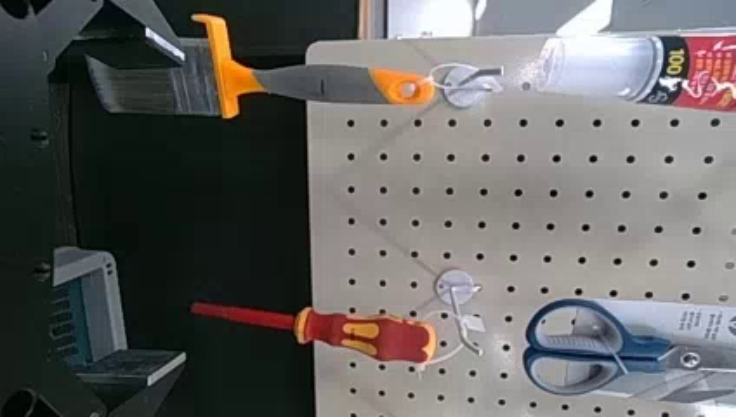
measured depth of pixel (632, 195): 31.0 centimeters
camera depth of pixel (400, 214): 33.7 centimeters
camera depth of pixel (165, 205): 37.9 centimeters
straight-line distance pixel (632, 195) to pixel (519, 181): 9.2 centimeters
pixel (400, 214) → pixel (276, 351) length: 20.0 centimeters
